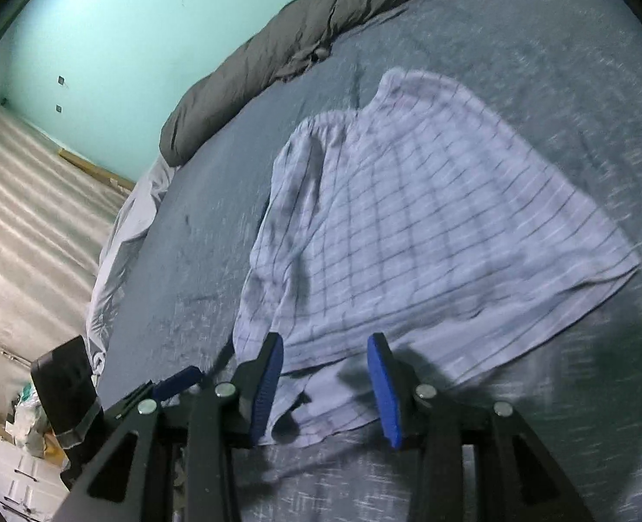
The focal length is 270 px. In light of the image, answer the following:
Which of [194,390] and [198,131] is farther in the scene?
[198,131]

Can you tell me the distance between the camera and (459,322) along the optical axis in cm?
11.2

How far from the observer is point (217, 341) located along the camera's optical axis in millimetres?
263

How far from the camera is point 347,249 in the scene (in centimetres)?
17.8

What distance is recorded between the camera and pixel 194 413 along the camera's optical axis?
0.064 metres

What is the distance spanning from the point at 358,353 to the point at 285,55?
0.785 metres

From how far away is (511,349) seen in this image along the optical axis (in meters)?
0.089

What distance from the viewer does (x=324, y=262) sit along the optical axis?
0.187m

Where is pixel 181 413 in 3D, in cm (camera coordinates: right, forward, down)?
(-4.7, 6.9, 5.0)

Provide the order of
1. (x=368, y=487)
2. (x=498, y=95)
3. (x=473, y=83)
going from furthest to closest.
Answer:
(x=473, y=83) > (x=498, y=95) > (x=368, y=487)

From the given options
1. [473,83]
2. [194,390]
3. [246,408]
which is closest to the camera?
[246,408]

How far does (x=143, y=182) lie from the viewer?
1.181 metres

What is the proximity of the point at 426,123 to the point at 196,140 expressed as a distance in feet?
3.234

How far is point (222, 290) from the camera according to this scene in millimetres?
292

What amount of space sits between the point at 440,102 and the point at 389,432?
21.2 cm

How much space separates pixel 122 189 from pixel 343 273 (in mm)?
2031

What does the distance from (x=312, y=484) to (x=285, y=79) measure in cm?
77.8

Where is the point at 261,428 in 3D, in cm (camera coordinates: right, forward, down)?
(-2.0, 7.5, 5.5)

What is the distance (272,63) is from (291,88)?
0.672 feet

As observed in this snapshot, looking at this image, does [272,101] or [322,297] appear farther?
[272,101]

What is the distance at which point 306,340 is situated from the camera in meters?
0.170

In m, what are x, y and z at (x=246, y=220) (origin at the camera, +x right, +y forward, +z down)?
(-0.092, 0.321, -0.051)

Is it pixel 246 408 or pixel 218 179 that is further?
pixel 218 179
